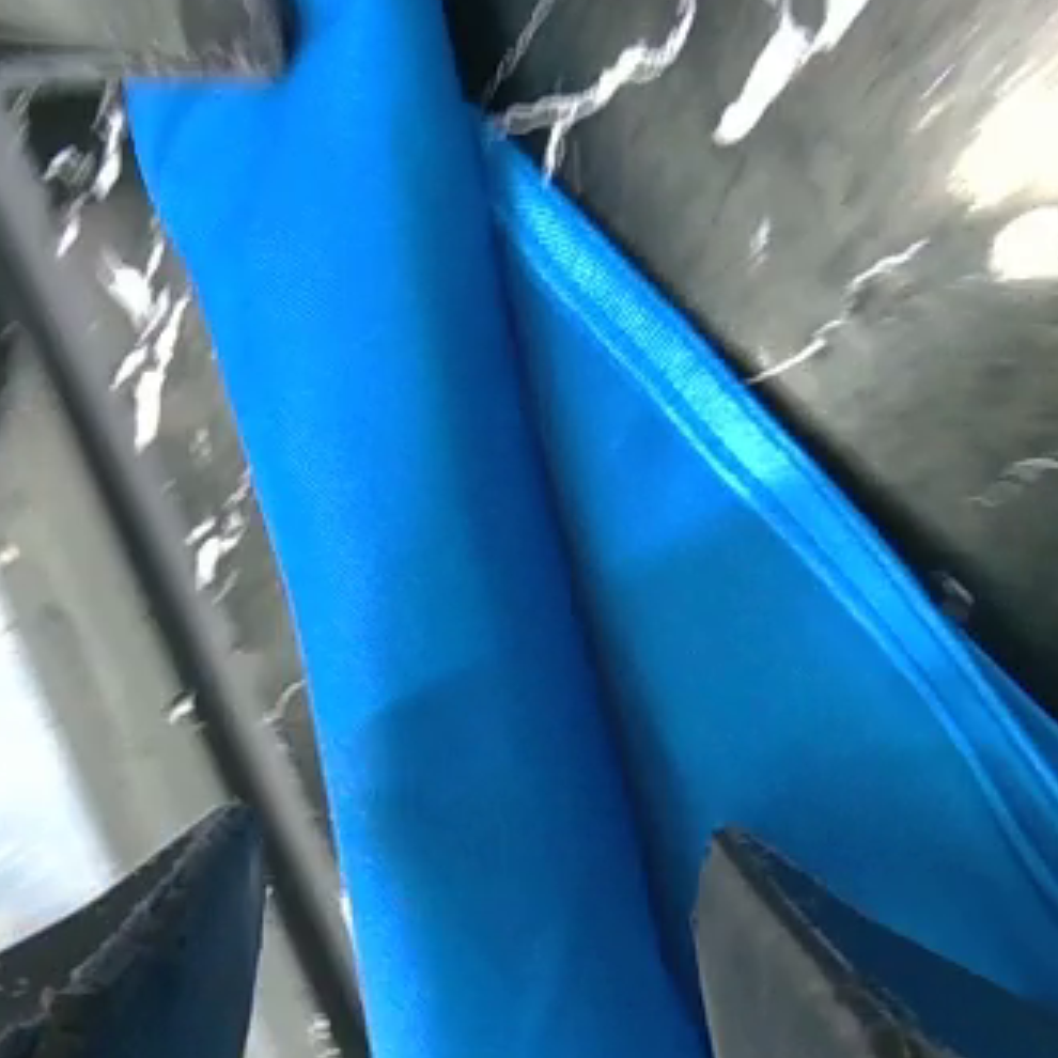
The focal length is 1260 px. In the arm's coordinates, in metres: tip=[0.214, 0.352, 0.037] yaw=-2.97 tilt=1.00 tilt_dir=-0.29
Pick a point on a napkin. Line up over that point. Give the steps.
Napkin: at (501, 957)
Spot straight below the gripper: (526, 818)
Gap right in the image ≈ 0.002 m
Gap up in the image ≈ -0.018 m
Image right, in the arm's axes = (cos(yaw), sin(yaw)) = (cos(-2.97), sin(-2.97)) = (-0.985, -0.171)
Image up, in the arm's axes = (-sin(yaw), cos(yaw)) = (0.171, -0.985)
Move = gap right × image right + gap up × image up = 0.002 × (-0.985, -0.171) + (-0.018) × (0.171, -0.985) = (-0.005, 0.017) m
New position = tip + move = (0.214, 0.352) + (-0.005, 0.017) = (0.209, 0.369) m
Length of the move = √((-0.005)² + 0.017²) = 0.018 m
Lined up before the move (within 0.02 m)? 0.018 < 0.02, so yes
